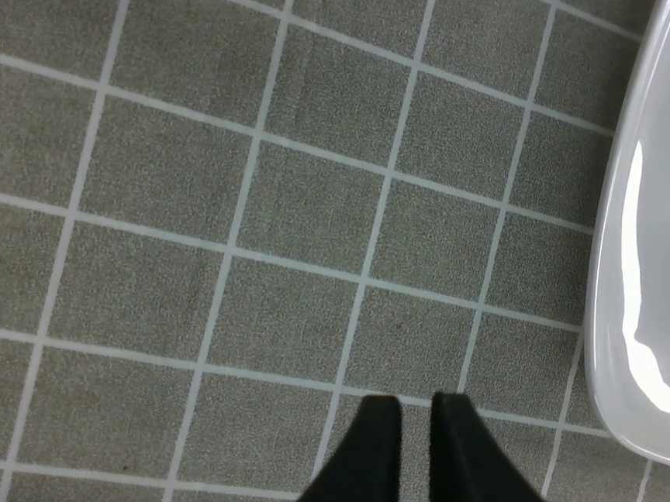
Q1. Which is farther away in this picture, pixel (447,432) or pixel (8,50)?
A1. pixel (8,50)

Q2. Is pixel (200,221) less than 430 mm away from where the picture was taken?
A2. Yep.

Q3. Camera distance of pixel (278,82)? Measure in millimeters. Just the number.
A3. 236

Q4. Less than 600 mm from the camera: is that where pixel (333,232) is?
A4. Yep.

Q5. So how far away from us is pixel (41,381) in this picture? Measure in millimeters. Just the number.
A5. 222

